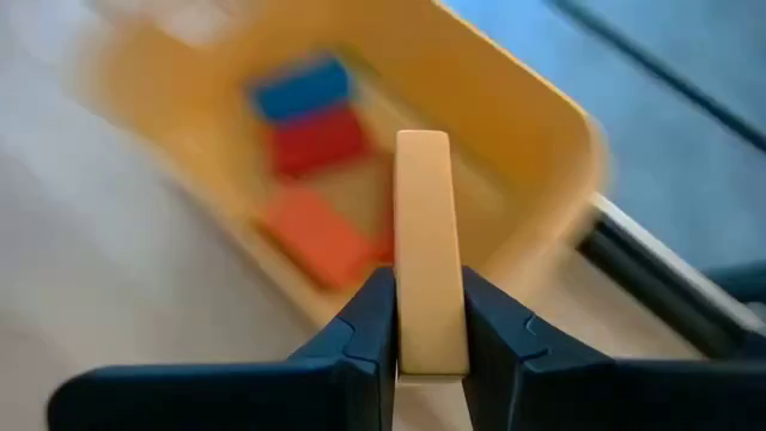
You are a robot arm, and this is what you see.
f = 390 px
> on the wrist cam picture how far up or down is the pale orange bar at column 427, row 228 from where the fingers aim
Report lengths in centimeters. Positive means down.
-1.9
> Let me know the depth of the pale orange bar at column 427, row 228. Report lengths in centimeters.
9.7
